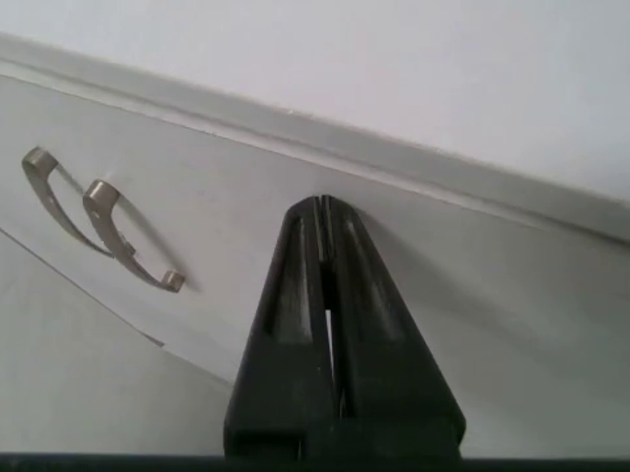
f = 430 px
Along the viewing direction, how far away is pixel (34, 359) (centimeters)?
99.5
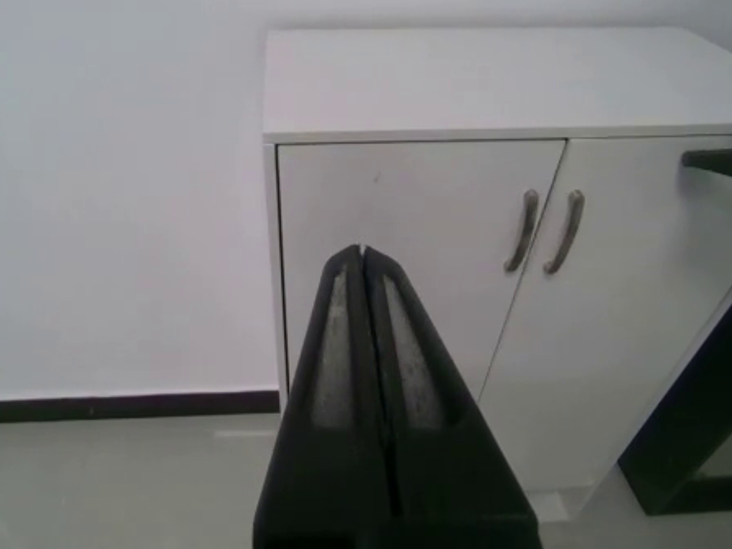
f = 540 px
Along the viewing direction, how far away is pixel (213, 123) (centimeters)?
76.1
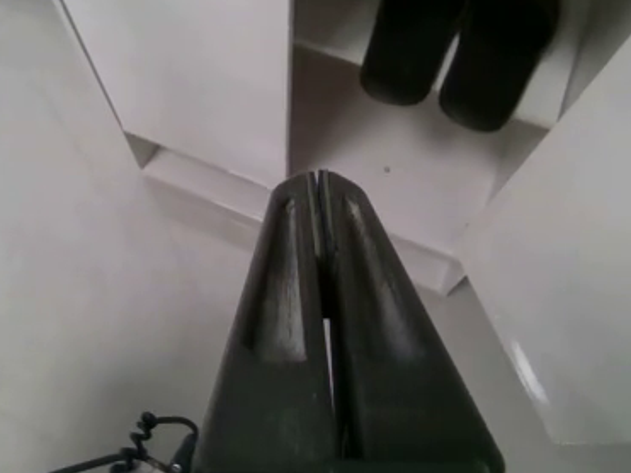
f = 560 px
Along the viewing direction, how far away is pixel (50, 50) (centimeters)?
111.2
